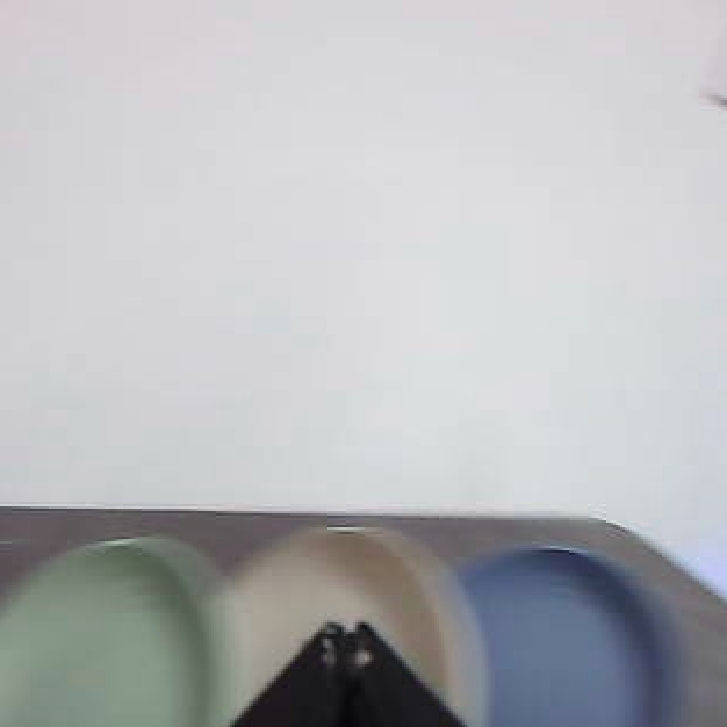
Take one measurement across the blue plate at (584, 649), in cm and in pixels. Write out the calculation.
Real size ≈ 11.1 cm
Edges: (491, 703), (681, 671)
Apparent size = √((681 − 491)² + (703 − 671)²) = 193 px
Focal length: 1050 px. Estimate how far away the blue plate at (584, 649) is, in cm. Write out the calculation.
Distance from the camera = focal length × real size / apparent size = 1050 × 11.1 / 193 = 60.4 cm
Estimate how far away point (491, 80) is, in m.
0.85
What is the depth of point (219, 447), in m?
0.90
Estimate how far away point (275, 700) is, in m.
0.11
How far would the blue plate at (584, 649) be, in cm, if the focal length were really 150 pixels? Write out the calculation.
Distance from the camera = focal length × real size / apparent size = 150 × 11.1 / 193 = 8.6 cm
